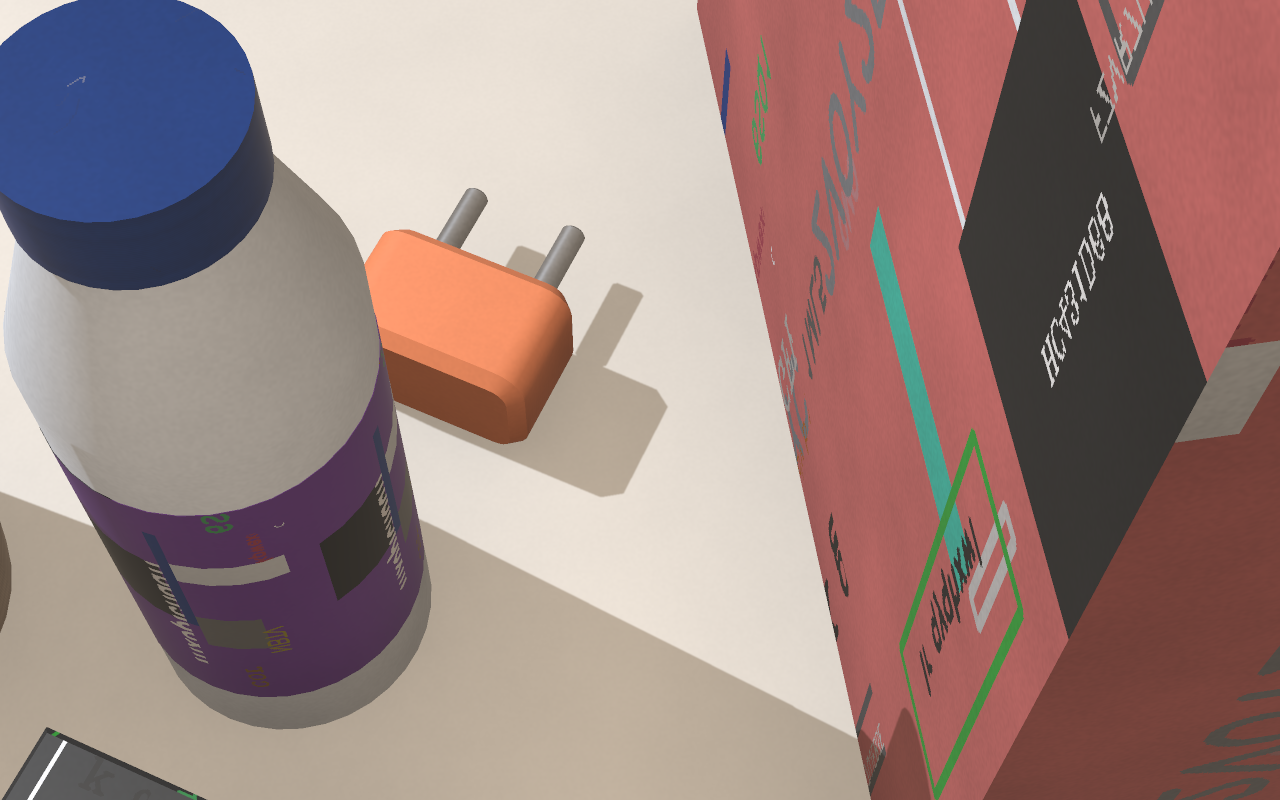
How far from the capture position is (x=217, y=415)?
0.227 m

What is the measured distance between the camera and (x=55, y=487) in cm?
33.2

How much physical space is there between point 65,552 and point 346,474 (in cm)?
9.5

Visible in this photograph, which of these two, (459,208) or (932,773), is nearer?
(932,773)

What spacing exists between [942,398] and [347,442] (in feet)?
0.248

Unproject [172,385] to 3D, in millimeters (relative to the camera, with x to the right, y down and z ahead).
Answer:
(-53, -2, 222)

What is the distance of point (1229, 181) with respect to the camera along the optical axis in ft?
0.436

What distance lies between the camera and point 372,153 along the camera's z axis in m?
0.366

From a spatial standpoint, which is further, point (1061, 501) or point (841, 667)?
point (841, 667)

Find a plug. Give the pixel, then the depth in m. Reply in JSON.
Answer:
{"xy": [471, 326], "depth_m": 0.321}

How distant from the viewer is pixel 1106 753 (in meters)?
0.221

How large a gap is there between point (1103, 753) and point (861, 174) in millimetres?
79

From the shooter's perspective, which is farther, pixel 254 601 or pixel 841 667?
pixel 841 667

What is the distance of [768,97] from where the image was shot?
0.313m

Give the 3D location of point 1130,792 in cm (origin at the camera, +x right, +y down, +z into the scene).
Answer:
(6.0, 4.8, 23.7)

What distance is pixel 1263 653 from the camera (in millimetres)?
199

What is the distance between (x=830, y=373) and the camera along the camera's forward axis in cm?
29.1

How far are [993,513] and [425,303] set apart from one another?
14.0cm
